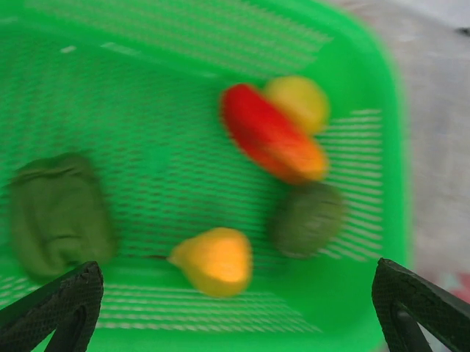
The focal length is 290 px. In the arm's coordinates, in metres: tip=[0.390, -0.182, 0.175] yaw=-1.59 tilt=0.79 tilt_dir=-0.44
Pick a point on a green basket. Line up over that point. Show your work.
Green basket: pixel (118, 81)
Spot straight below the gripper: (164, 257)
Offset right in the picture ≈ -0.048 m
Offset up in the picture ≈ 0.152 m
Picture right, in the arm's axes = (cos(yaw), sin(yaw)) = (cos(-1.59), sin(-1.59)) = (-0.019, -1.000)
Picture up, in the arm's axes = (-sin(yaw), cos(yaw)) = (1.000, -0.019)
Move = offset right · picture right + offset up · picture up = -0.048 · (-0.019, -1.000) + 0.152 · (1.000, -0.019) = (0.153, 0.045) m
New position = tip + move = (0.390, -0.182) + (0.153, 0.045) = (0.543, -0.137) m
Length of the move = √(0.153² + 0.045²) = 0.159 m
Already lined up (within 0.02 m)? 0.159 ≥ 0.02, so no
